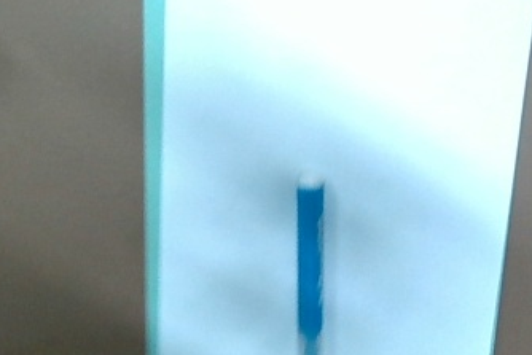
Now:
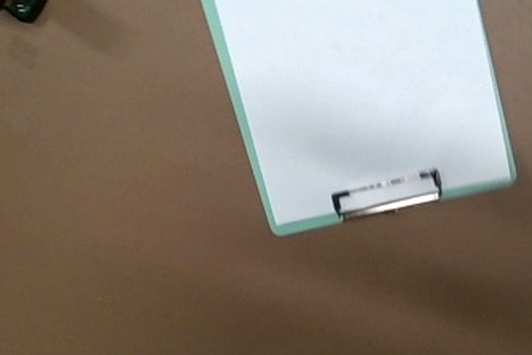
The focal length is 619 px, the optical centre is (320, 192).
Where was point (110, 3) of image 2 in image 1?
[6, 28]
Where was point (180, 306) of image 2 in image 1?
out of view
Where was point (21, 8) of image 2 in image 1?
out of view
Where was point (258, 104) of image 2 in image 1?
[183, 235]
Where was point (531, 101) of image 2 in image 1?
out of view
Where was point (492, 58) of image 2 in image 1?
[505, 275]
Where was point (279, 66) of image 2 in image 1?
[228, 196]
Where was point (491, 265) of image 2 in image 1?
out of view
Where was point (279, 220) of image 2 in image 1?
out of view
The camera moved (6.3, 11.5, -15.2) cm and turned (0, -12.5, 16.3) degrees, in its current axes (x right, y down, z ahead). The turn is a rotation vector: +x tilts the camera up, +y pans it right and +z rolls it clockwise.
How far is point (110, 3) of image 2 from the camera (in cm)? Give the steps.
In image 1: (6, 28)
Lens distortion: small
Without the rotation = (6, 28) rotated by (0, 12.5, -16.3) degrees = (130, 111)
Shift in y = 111 − 3 = 108 px
Pixels from centre = 111 − 192 = -81 px
Depth = (focal length × move down − pixels from centre × move ahead) ÷ shift = (619 × 11.5 − (-81) × (-15.2)) ÷ 108 = (7118.5 − 1231.2) ÷ 108 = 5887.3 ÷ 108 = 54.5 cm
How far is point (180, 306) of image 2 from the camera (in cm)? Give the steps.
In image 1: out of view, so can't triangulate
Depth by eye ≈ 60.4 cm
